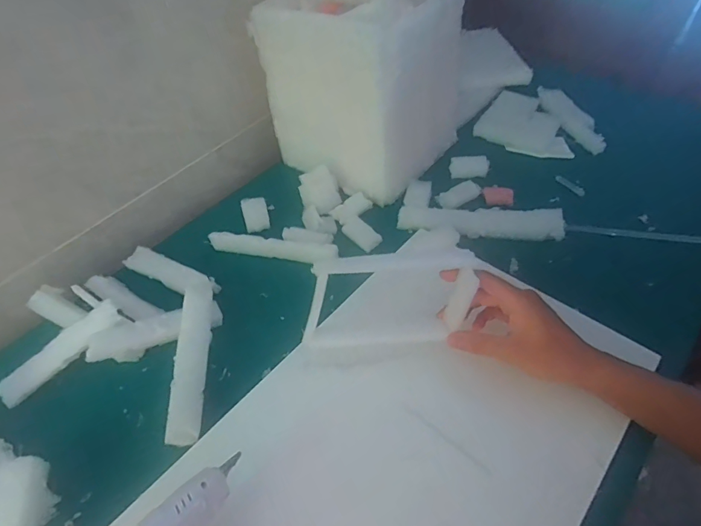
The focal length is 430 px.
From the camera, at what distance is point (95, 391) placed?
466mm

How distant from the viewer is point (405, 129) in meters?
0.570

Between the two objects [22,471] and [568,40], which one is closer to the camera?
[22,471]

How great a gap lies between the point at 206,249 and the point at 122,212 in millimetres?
133

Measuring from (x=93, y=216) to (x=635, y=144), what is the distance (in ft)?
3.818

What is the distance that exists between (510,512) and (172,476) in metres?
0.300

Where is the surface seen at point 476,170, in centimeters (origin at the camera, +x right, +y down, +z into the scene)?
(19.0, -14.0, 65.0)

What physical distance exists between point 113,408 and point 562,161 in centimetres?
69.3

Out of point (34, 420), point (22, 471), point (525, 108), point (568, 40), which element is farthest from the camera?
point (568, 40)

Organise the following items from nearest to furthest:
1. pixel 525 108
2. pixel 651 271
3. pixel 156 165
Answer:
pixel 651 271 → pixel 156 165 → pixel 525 108

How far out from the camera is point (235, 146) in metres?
0.700

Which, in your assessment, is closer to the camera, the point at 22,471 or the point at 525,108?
the point at 22,471

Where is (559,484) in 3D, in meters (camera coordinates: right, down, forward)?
(0.179, 0.190, 0.370)

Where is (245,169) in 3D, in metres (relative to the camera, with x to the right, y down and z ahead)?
(-0.178, -0.159, 0.730)

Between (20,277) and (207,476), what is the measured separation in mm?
393

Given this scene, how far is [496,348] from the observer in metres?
0.399

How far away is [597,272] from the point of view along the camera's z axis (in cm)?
55.5

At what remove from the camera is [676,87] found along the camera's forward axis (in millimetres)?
863

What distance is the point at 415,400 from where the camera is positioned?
42.0 centimetres

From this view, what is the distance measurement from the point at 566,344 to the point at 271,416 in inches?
11.25

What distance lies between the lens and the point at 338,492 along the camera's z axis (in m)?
0.383

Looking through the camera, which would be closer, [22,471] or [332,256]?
[22,471]

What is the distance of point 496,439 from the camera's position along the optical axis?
1.299 feet
